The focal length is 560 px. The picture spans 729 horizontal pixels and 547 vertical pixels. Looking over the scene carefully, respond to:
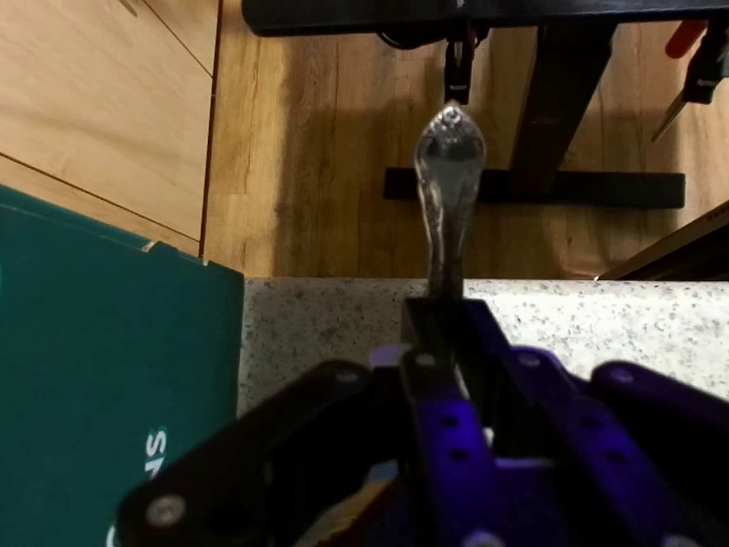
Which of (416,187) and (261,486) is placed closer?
(261,486)

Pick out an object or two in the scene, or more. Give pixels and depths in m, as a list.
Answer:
- silver spoon (450, 175): 0.169 m

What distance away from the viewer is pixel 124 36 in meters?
0.964

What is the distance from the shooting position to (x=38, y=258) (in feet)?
0.715

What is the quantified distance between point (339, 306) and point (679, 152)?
3.530ft

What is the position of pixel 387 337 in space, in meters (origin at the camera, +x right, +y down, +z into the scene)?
(0.017, 0.047, 0.409)

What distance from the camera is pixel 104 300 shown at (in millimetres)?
257

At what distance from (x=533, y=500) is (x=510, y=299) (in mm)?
320

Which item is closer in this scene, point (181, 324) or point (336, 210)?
point (181, 324)

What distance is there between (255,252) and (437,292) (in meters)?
1.155

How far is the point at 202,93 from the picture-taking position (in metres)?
1.264

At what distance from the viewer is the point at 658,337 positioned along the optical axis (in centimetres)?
38.2

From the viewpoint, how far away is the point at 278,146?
4.371 feet

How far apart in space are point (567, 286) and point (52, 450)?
327 mm

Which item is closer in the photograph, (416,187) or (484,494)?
(484,494)

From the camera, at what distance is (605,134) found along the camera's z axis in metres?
1.237

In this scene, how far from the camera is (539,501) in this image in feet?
0.292

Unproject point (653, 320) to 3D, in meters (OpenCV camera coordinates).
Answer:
(0.194, 0.032, 0.384)
